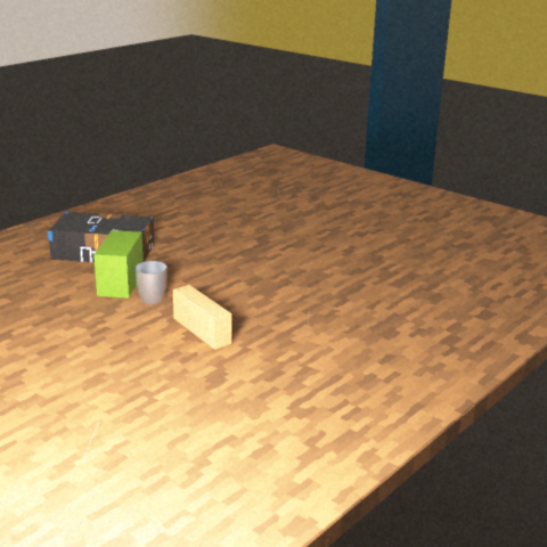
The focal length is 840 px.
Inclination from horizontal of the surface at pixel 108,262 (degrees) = 90
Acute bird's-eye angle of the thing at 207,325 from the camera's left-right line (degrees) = 53
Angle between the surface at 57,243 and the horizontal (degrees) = 90
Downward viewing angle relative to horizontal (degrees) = 25
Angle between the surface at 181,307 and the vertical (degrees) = 0
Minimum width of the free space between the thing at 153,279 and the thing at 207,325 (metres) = 0.05
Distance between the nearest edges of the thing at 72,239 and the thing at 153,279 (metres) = 0.10
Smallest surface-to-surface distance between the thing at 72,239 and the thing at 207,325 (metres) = 0.19
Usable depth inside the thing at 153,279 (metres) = 0.05
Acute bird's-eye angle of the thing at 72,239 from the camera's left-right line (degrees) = 6
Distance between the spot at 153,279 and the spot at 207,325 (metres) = 0.14
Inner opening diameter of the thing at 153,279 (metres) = 0.04
